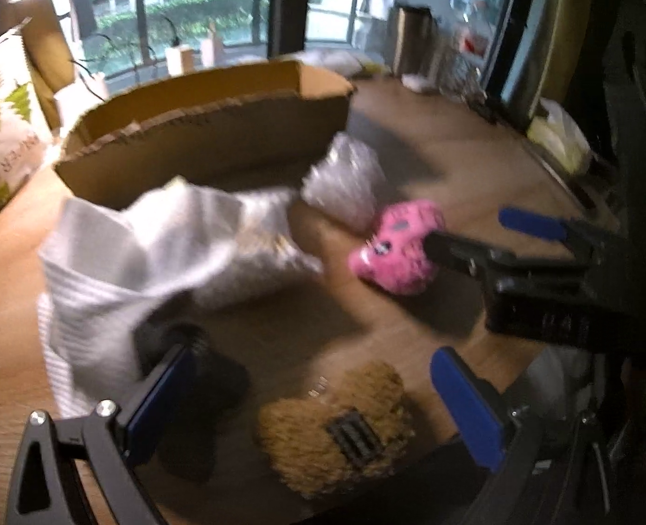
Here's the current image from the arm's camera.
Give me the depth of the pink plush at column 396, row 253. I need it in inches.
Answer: 6.3 in
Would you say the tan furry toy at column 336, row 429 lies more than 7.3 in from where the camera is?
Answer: No
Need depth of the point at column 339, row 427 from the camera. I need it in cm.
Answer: 10.3 cm
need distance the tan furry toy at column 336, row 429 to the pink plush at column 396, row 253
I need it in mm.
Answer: 101 mm
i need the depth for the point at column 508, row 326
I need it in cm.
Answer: 8.8 cm
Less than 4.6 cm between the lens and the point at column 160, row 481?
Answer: No
